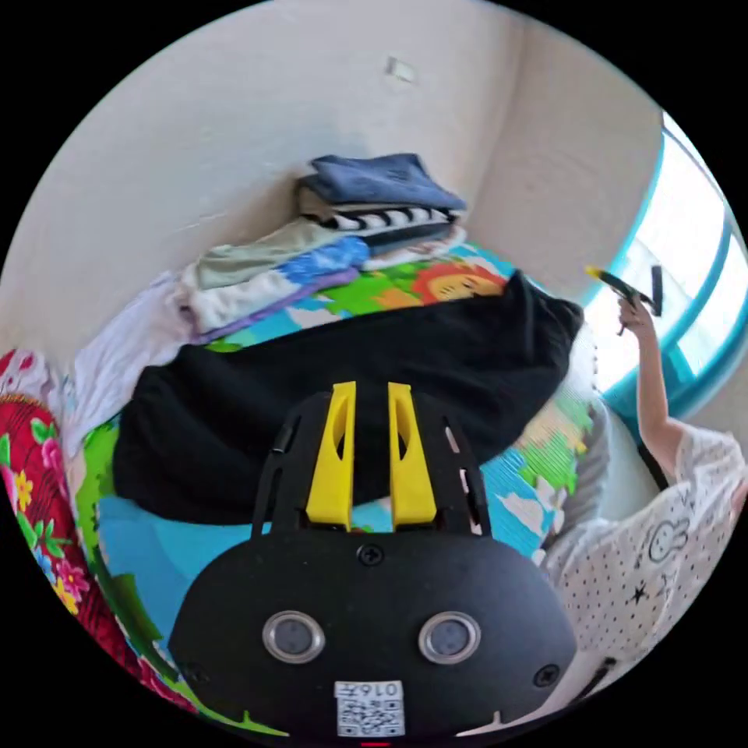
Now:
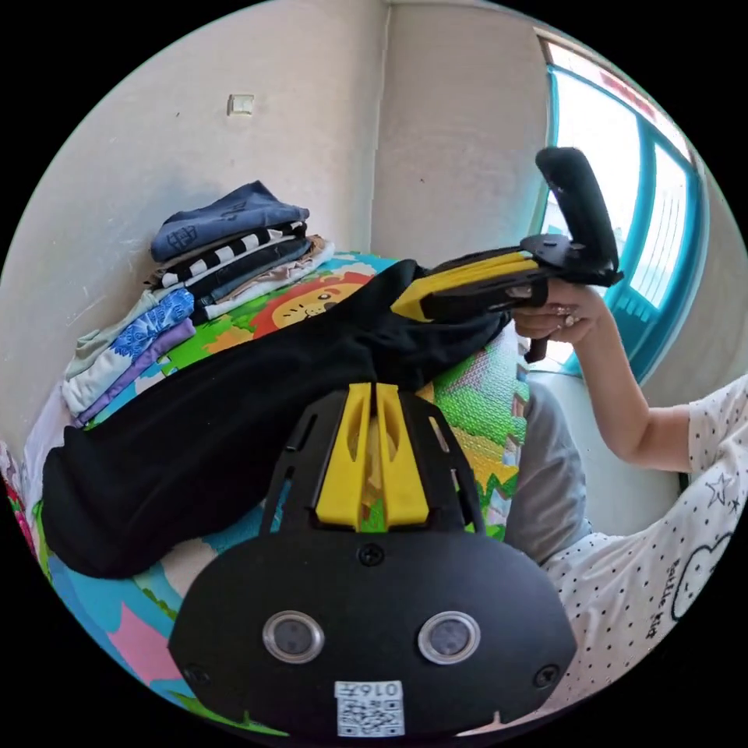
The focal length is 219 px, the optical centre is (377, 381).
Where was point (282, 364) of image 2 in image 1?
[468, 344]
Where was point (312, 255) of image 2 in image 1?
[449, 239]
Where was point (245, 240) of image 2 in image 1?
[413, 211]
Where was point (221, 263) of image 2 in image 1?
[395, 225]
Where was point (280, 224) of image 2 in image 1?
[443, 208]
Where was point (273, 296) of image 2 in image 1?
[418, 267]
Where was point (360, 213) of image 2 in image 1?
[464, 195]
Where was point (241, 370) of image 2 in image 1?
[436, 338]
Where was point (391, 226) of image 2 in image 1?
[489, 216]
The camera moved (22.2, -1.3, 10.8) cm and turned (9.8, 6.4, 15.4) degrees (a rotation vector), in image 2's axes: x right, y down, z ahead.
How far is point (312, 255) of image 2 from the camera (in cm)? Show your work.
In image 1: (449, 239)
Lens distortion: too large to triangulate
Depth ≈ 53.2 cm
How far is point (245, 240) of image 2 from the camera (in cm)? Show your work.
In image 1: (413, 211)
Lens distortion: too large to triangulate
Depth ≈ 35.6 cm
